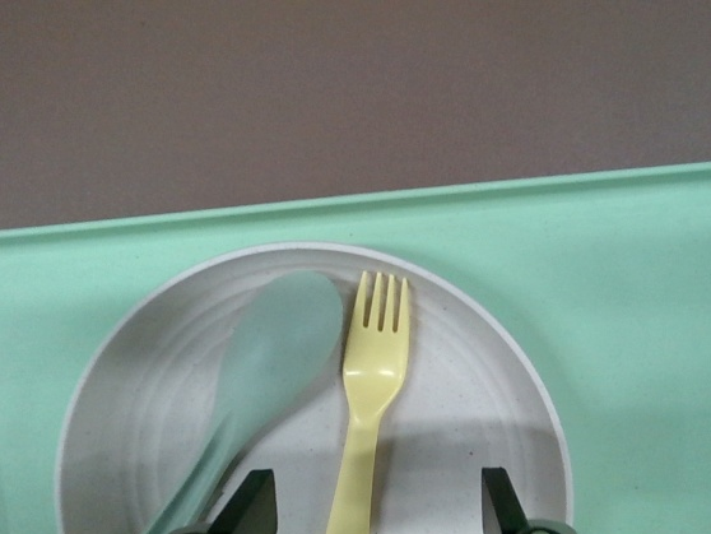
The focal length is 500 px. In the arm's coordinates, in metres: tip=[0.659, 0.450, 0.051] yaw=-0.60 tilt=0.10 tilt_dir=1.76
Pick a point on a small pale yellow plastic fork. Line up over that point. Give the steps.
Small pale yellow plastic fork: pixel (362, 421)
Spot straight below the gripper: (391, 446)
Gap right in the picture: about -0.011 m
Gap up in the picture: about 0.013 m
Picture right, in the arm's axes = (cos(yaw), sin(yaw)) = (cos(-0.60), sin(-0.60)) = (0.825, -0.565)
Picture up, in the arm's axes = (-sin(yaw), cos(yaw)) = (0.565, 0.825)
Move = gap right * picture right + gap up * picture up = -0.011 * (0.825, -0.565) + 0.013 * (0.565, 0.825) = (-0.002, 0.017) m
Target = tip + move = (0.659, 0.450) + (-0.002, 0.017) = (0.657, 0.467) m
Length of the move = sqrt((-0.002)^2 + 0.017^2) = 0.017 m
Lined up to begin with (within 0.02 m)? 0.017 < 0.02, so yes
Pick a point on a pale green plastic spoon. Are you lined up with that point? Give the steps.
Pale green plastic spoon: pixel (260, 381)
Spot straight below the gripper: (391, 446)
Gap right in the picture: about -0.048 m
Gap up in the picture: about 0.031 m
Picture right, in the arm's axes = (cos(yaw), sin(yaw)) = (cos(-0.60), sin(-0.60)) = (0.825, -0.565)
Picture up, in the arm's axes = (-sin(yaw), cos(yaw)) = (0.565, 0.825)
Move = gap right * picture right + gap up * picture up = -0.048 * (0.825, -0.565) + 0.031 * (0.565, 0.825) = (-0.022, 0.053) m
Target = tip + move = (0.659, 0.450) + (-0.022, 0.053) = (0.637, 0.503) m
Length of the move = sqrt((-0.022)^2 + 0.053^2) = 0.057 m
Lined up (within 0.02 m)? 0.057 >= 0.02, so no
